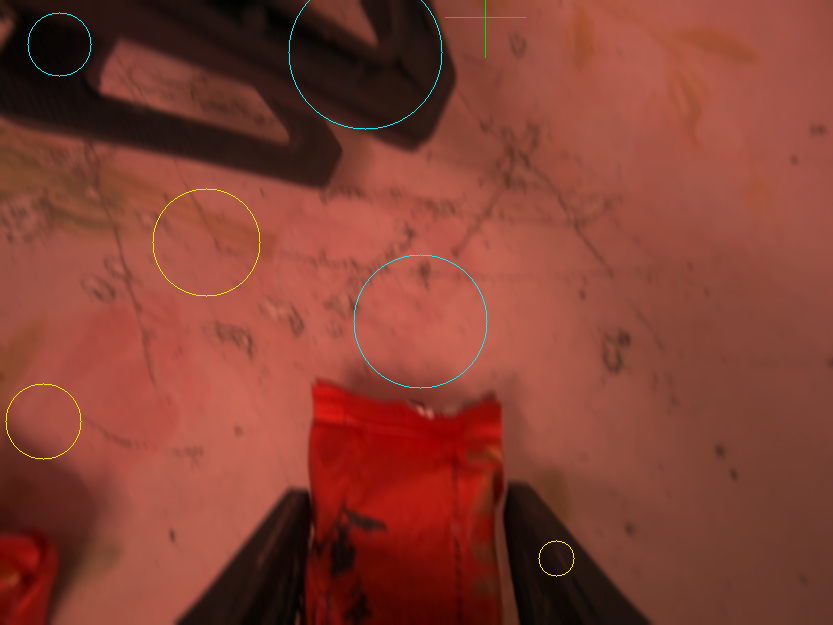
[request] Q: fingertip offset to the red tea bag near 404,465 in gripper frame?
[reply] 0 millimeters to the left, 17 millimeters up, 2 millimeters back
